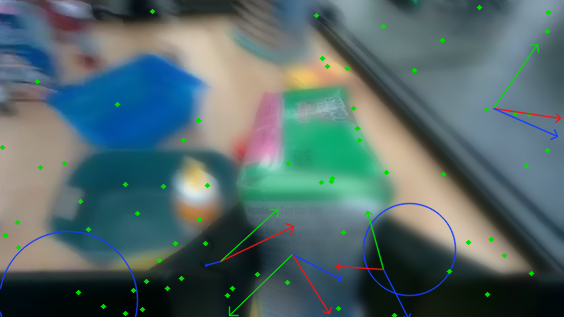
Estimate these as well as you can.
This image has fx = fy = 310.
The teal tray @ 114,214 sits 12.6 in from the camera.
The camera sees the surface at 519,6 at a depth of 140.3 in.
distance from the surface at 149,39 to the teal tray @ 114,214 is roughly 15.3 in
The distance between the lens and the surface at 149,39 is 22.6 in.
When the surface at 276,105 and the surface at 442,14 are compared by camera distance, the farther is the surface at 442,14.
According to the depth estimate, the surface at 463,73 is 96.3 in from the camera.
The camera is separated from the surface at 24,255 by 11.1 in.
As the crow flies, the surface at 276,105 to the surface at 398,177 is 13.5 in.
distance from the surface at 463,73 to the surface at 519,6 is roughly 79.3 in
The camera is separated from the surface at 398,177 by 16.4 in.
